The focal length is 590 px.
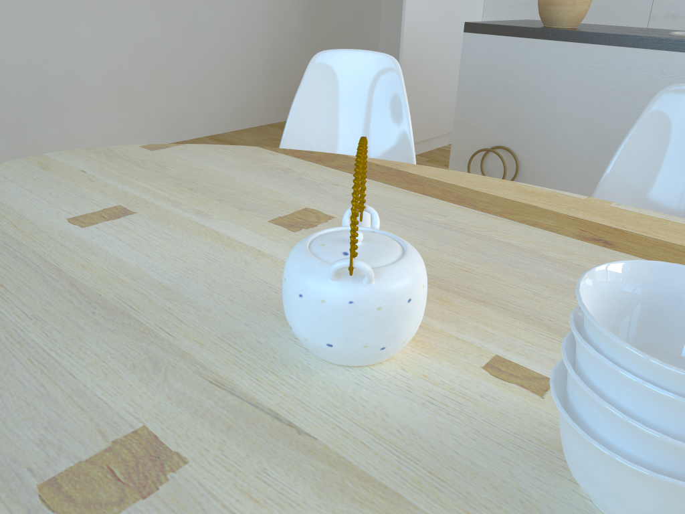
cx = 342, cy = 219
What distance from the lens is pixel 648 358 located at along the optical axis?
34cm

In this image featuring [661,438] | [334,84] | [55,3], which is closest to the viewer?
[661,438]

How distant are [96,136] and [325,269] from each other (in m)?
3.53

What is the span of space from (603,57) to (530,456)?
1.93 meters

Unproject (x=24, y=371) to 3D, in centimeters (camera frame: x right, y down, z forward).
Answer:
(-30, 14, 56)

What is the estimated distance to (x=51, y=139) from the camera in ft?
11.4

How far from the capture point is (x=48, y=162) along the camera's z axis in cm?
116

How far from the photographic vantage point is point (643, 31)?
7.43 feet

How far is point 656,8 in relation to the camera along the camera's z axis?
3.49m

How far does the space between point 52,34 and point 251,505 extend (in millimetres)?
3520

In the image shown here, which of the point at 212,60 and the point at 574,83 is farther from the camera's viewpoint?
the point at 212,60

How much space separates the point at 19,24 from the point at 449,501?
3522mm

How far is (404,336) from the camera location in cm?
56

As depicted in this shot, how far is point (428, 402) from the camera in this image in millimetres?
535

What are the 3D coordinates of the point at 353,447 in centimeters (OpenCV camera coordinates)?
(1, 18, 48)

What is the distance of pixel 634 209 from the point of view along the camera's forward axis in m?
1.04

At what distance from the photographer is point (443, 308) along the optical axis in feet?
2.28

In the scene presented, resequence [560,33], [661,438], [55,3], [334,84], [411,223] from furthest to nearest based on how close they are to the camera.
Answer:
[55,3] > [560,33] > [334,84] > [411,223] > [661,438]

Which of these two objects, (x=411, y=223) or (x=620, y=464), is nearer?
(x=620, y=464)

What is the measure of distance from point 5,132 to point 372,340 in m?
3.37

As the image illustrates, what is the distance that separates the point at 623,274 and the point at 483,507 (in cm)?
20

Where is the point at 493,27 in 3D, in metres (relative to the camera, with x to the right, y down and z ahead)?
(0.59, -0.75, 2.31)

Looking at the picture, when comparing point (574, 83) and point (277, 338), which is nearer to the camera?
point (277, 338)
